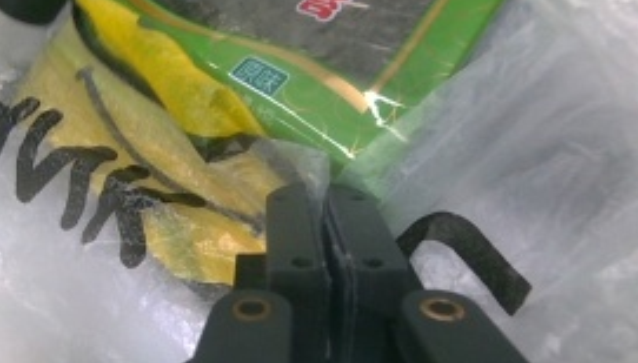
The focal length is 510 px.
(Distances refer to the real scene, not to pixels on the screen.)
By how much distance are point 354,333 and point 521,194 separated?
5.1cm

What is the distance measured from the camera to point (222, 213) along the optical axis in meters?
0.101

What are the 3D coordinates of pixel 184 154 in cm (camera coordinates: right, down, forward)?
(-2.9, -0.6, 10.8)

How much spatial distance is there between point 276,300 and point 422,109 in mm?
48

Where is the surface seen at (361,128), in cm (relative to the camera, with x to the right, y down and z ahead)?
(0.7, -1.0, 9.4)

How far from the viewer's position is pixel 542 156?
108 millimetres

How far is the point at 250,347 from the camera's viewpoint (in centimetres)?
5.9

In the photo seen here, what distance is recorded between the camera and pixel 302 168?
9.6cm

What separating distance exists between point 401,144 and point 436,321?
0.040 meters

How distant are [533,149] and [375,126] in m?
0.036

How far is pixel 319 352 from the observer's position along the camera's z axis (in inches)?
2.96

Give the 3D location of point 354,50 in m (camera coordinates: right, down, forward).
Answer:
(0.008, -0.030, 0.121)

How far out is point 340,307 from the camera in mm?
77

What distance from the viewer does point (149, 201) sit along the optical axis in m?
0.110

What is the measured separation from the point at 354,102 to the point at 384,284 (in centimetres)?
3.7

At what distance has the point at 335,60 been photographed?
11.8 centimetres

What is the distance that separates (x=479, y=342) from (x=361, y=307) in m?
0.017

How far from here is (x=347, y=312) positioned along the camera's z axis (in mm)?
75
